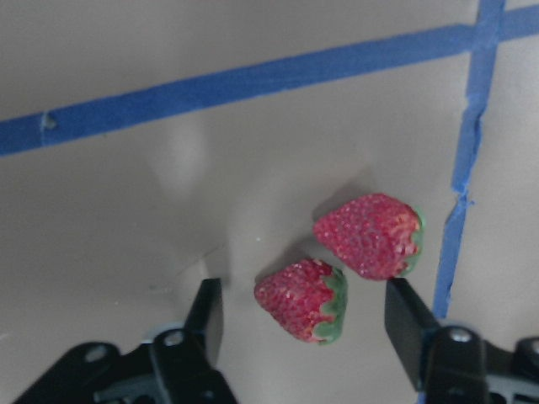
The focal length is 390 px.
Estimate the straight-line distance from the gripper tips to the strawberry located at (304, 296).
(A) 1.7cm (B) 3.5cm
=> A
